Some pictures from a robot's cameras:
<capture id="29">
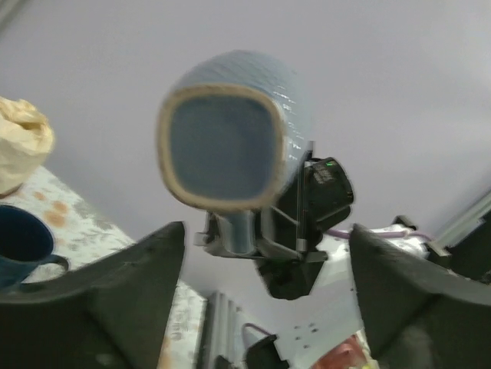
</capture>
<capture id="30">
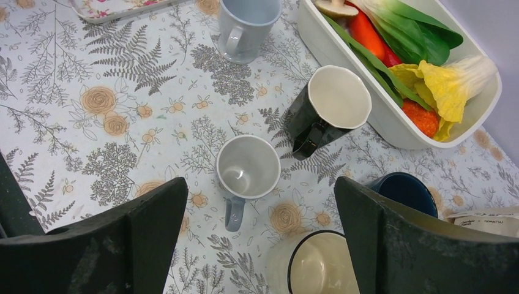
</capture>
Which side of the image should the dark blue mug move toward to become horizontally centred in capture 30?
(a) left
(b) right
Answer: (a)
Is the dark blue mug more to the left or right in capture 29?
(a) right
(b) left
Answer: (b)
